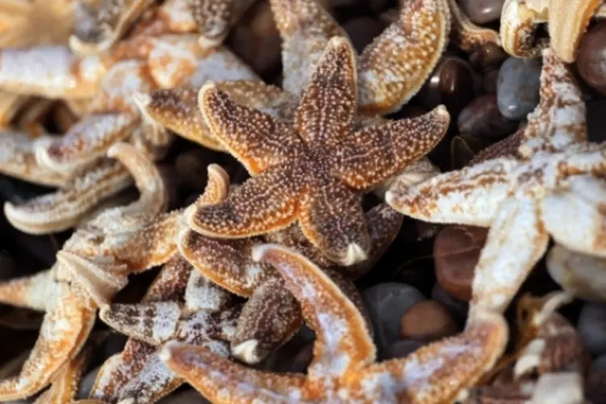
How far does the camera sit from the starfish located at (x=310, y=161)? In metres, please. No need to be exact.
approx. 0.42 metres
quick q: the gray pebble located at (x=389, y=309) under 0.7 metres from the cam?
yes
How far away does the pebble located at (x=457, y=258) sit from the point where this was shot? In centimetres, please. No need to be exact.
approx. 40 centimetres
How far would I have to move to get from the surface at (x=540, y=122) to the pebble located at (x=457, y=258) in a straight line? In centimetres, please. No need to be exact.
approx. 6 centimetres
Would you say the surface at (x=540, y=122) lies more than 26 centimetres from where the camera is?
yes
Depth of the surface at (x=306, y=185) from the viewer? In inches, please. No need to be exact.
approx. 16 inches
